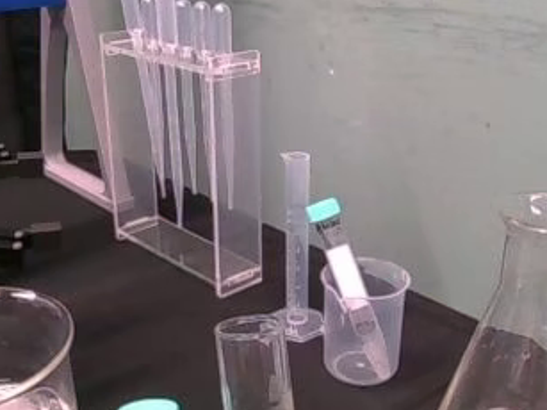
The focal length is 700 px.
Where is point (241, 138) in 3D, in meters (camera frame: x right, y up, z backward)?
(-0.025, 0.051, -0.534)

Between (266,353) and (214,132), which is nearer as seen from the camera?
(266,353)

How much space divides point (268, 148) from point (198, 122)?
0.532 meters

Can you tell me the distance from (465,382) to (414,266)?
575 millimetres

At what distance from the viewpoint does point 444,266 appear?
2.923ft

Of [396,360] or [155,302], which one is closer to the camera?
[396,360]

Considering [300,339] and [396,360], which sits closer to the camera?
[396,360]

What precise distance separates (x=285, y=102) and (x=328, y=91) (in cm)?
9.3

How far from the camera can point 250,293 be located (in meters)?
0.566

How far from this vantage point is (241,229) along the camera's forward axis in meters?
0.560

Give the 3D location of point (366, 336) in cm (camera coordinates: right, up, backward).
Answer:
(5.8, -8.2, -44.1)

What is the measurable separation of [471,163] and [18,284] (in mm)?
515

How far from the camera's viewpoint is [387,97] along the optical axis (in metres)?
0.891

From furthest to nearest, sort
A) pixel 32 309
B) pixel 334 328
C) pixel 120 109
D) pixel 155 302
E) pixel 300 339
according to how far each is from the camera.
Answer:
pixel 120 109
pixel 155 302
pixel 300 339
pixel 334 328
pixel 32 309

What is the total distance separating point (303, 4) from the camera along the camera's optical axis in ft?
3.158

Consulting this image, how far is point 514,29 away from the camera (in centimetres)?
73.3

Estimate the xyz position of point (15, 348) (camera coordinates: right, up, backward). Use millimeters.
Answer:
(-124, -69, -332)

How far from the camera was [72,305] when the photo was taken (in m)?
0.548

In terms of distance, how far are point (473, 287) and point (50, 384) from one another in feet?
2.205

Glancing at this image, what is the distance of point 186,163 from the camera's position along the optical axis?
0.610m

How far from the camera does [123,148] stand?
0.651m

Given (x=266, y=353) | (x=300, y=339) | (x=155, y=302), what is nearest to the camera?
(x=266, y=353)

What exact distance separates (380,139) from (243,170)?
0.412m
